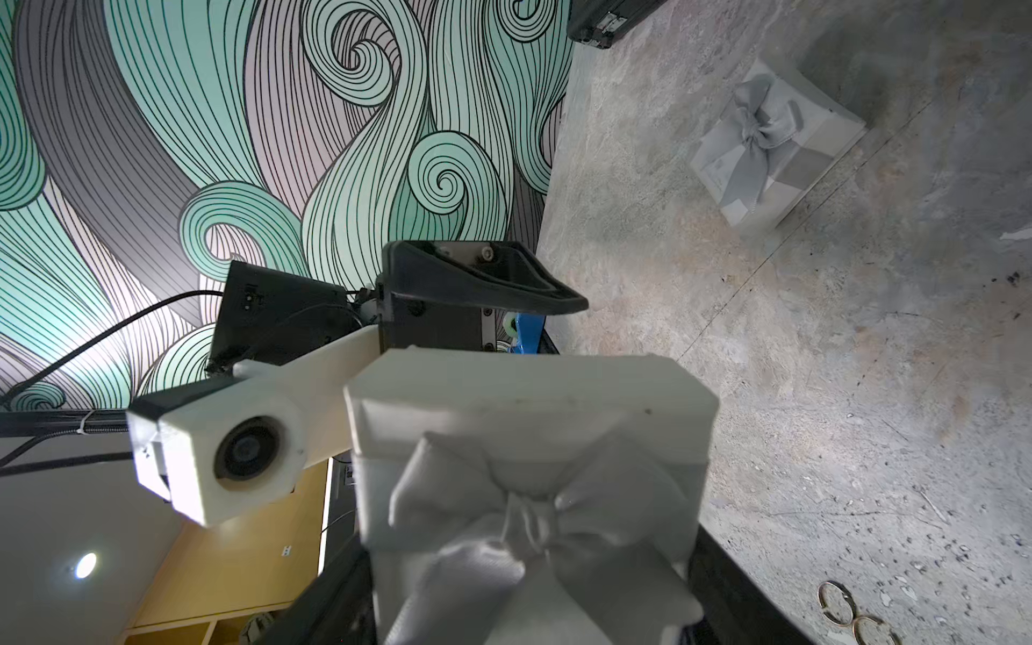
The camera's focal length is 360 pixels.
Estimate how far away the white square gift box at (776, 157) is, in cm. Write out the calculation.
Physical span ≈ 7.0 cm
Edge pixels: (721, 116), (813, 185)
Apparent span = sqrt((813 - 721)^2 + (185 - 116)^2) = 115 px
Distance from the camera = focal length * physical span / apparent span = 360 * 7.0 / 115 = 21.9 cm
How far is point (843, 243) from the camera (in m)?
0.210
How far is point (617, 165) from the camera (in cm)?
44.1
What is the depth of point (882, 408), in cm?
18.9
